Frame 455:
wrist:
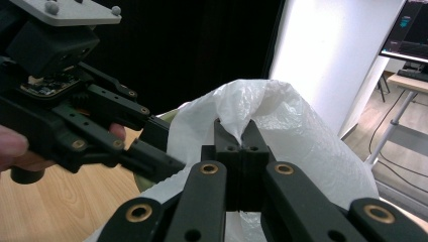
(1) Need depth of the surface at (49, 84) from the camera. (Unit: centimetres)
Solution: Around 14.5 cm
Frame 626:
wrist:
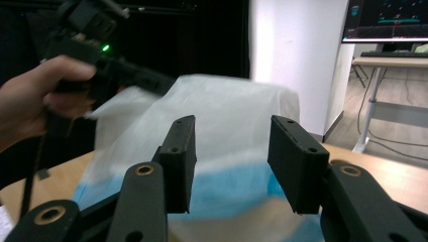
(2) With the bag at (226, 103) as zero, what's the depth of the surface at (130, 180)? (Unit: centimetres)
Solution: Around -15.9 cm
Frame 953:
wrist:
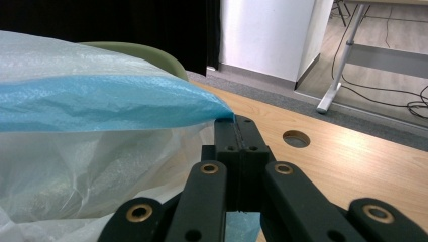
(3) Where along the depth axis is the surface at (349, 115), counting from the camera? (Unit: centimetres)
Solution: Around 153.2 cm
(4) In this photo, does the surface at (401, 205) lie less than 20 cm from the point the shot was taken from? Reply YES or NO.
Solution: NO
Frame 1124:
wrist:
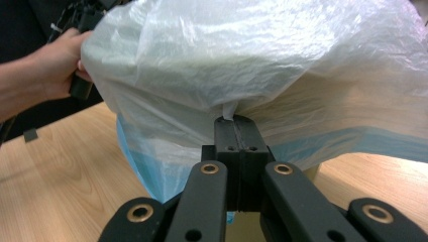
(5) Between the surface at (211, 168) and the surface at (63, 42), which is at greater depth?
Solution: The surface at (63, 42)
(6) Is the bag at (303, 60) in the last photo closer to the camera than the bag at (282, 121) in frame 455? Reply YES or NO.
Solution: YES
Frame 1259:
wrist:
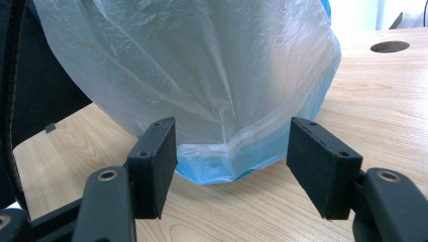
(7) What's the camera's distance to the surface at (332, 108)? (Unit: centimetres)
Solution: Around 27.1 cm
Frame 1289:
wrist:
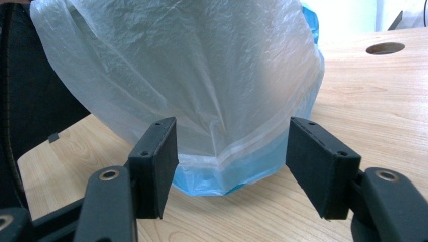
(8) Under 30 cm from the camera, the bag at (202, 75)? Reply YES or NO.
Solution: YES
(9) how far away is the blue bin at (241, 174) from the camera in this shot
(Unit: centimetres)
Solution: Around 17.8 cm
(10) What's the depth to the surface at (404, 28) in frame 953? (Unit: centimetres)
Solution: Around 308.8 cm
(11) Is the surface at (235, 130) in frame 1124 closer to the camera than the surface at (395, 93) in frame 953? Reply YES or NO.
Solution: YES
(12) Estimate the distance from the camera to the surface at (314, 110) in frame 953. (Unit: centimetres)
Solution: Around 159.0 cm
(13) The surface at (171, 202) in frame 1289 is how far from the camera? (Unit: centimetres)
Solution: Around 23.6 cm
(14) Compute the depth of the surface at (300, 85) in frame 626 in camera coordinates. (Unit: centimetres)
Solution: Around 184.7 cm
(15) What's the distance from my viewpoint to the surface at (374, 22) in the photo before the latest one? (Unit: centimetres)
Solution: Around 146.7 cm
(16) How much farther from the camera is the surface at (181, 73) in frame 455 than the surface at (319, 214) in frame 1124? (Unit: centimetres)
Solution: 151.1 cm
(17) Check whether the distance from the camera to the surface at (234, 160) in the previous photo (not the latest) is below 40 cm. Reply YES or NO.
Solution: YES
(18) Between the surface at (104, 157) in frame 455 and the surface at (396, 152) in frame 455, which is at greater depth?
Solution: The surface at (396, 152) in frame 455
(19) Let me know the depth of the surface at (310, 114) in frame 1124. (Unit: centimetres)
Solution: Around 11.4 cm
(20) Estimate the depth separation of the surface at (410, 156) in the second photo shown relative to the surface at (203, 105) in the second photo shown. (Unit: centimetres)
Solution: Around 142.6 cm
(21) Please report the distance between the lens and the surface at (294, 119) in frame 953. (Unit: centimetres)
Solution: Around 45.8 cm
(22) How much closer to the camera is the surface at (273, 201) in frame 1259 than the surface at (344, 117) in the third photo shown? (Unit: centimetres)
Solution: 132.7 cm
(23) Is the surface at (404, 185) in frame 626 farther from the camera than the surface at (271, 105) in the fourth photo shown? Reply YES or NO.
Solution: YES
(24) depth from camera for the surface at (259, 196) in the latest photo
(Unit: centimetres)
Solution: Around 20.7 cm
